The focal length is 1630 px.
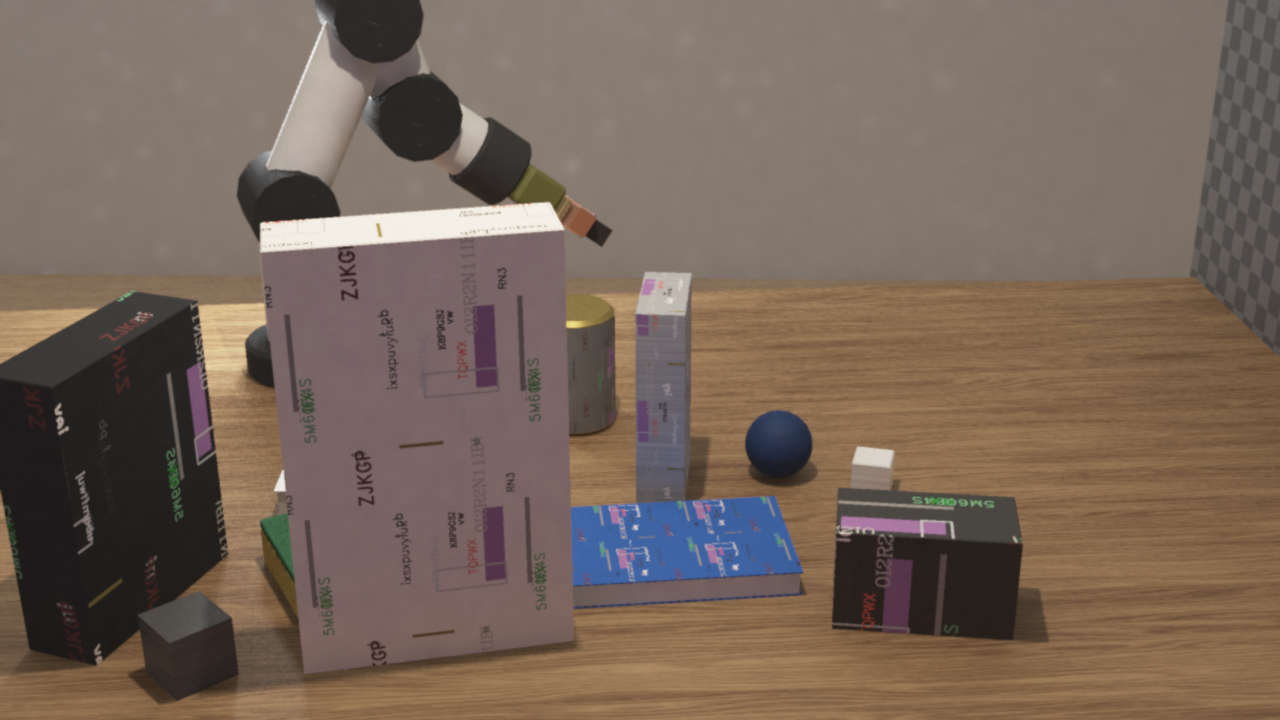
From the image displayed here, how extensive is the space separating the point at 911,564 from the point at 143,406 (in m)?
0.55

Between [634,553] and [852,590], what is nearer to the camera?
[852,590]

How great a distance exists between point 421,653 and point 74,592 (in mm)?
237

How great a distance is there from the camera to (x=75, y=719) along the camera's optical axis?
106.9 centimetres

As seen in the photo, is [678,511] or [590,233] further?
[590,233]

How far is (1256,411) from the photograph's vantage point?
1.49 meters

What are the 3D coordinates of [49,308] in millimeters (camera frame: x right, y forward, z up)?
(-1541, 4257, 134)

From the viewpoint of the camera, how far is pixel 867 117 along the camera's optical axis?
13.928 ft

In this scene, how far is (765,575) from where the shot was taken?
1196mm

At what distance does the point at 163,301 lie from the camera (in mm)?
1174

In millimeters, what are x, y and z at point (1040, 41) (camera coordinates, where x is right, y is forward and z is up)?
(1020, 4153, 811)

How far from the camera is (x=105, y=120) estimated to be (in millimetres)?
4309

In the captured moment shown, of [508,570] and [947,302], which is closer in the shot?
[508,570]

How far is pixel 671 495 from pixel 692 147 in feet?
10.02

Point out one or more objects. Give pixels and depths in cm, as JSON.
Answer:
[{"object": "box", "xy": [109, 473], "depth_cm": 110.8}]

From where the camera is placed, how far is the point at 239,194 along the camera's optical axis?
5.021 ft

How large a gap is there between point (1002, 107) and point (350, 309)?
11.329ft

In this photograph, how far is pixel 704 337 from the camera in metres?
1.65
